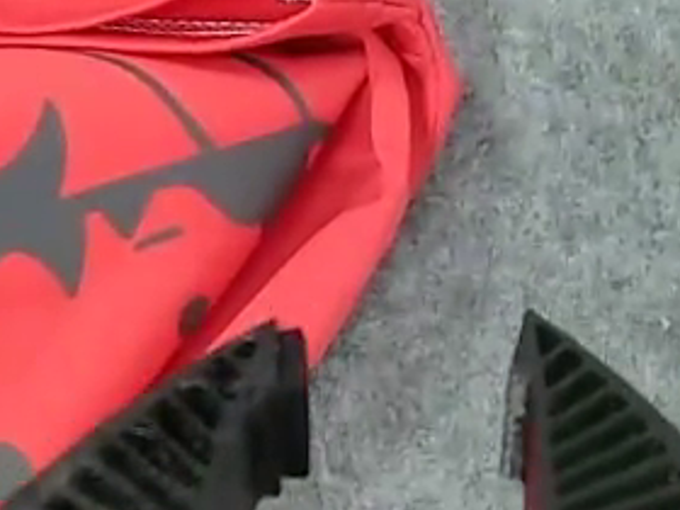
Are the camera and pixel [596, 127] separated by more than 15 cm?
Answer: Yes
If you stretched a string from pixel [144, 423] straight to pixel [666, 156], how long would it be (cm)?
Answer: 18.3 cm
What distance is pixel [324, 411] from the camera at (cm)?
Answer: 25.0 cm
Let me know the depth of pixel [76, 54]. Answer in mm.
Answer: 200 mm
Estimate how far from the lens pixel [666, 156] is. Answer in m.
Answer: 0.264 m
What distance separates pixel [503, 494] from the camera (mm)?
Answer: 254 mm
